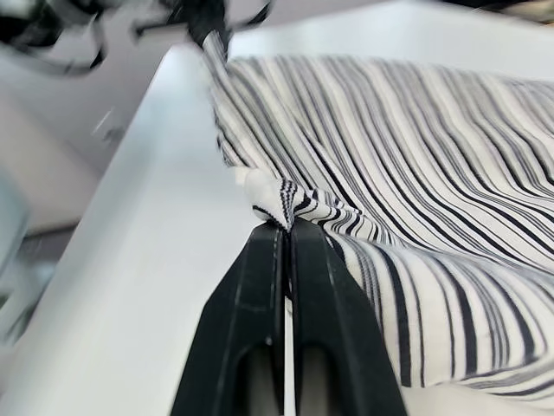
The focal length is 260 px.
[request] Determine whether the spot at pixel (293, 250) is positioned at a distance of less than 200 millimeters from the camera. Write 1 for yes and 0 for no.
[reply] 1
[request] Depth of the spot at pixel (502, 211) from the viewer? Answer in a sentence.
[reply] The distance between the lens and the spot at pixel (502, 211) is 178 millimeters.
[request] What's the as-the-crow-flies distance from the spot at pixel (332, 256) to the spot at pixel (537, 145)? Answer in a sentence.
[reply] Between the spot at pixel (332, 256) and the spot at pixel (537, 145), the distance is 239 millimeters.
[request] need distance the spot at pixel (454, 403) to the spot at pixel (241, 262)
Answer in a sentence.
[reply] The Euclidean distance from the spot at pixel (454, 403) to the spot at pixel (241, 262) measures 108 millimeters.
